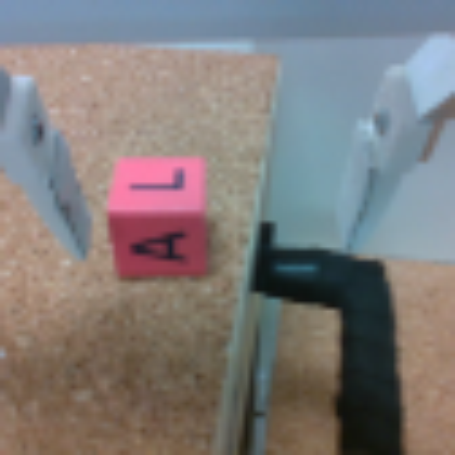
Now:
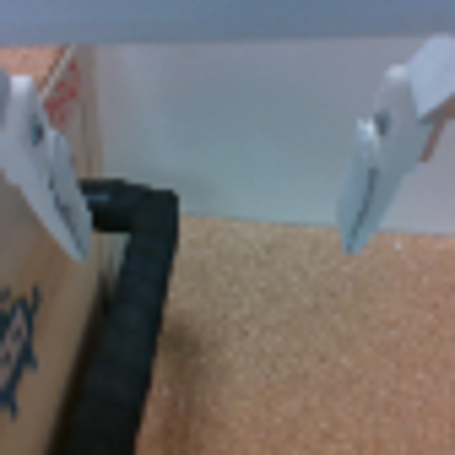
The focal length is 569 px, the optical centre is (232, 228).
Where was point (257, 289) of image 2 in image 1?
[425, 341]
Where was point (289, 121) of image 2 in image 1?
out of view
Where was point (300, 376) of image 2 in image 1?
out of view
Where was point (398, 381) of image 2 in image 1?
out of view
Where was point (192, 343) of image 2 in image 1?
hidden
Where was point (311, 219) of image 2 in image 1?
out of view
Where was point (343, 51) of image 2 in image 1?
out of view
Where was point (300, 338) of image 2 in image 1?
out of view
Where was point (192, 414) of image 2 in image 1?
out of view
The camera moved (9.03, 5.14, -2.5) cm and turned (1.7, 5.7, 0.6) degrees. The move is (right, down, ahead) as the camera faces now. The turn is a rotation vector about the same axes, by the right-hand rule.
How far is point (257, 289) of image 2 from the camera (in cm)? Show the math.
In image 1: (425, 341)
Lens distortion: small
With the camera's turn undone = (425, 341) rotated by (-1.7, -5.7, -0.6) degrees = (366, 354)
Parallax in x = 366 - 257 = 109 px
Pixels from centre = 366 - 232 = 134 px
Depth = (focal length * move right - pixels from centre * move ahead) / parallax = (569 * 9.03 - 134 * (-2.5)) / 109 = (5138.07 - (-335)) / 109 = 5473.07 / 109 = 50.2 cm
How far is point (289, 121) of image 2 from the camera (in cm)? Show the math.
In image 1: out of view, so can't triangulate
Depth ~ 50.9 cm
